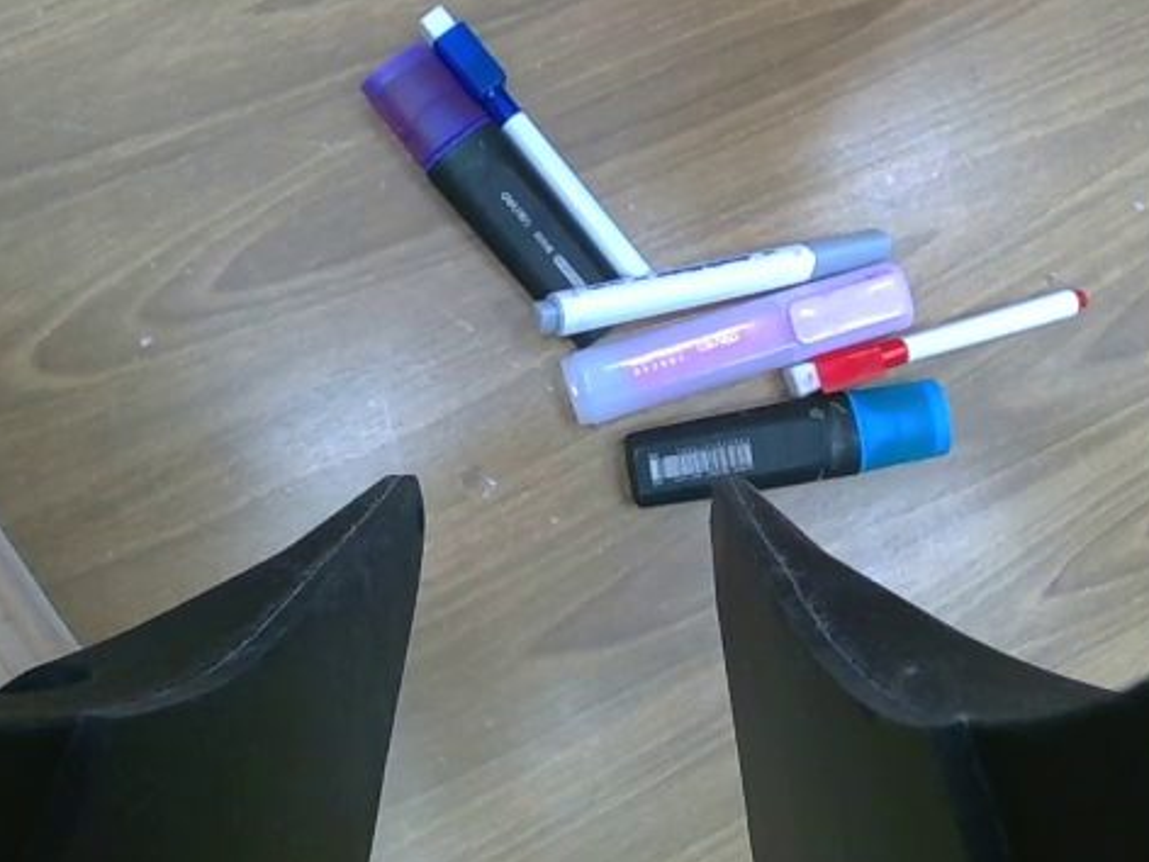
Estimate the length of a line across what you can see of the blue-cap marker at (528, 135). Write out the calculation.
True size ~ 10.4 cm
Opposite edges: (432, 13), (638, 276)
Size in the image = sqrt((638 - 432)**2 + (276 - 13)**2) = 334 px
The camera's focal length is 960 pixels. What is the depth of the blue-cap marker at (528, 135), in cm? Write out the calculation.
Depth = focal length * true size / size in the image = 960 * 10.4 / 334 = 29.9 cm
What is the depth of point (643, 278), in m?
0.296
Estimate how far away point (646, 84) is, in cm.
31.9
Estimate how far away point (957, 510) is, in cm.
32.6
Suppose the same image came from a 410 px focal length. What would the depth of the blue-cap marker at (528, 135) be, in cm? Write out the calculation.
Depth = focal length * true size / size in the image = 410 * 10.4 / 334 = 12.8 cm
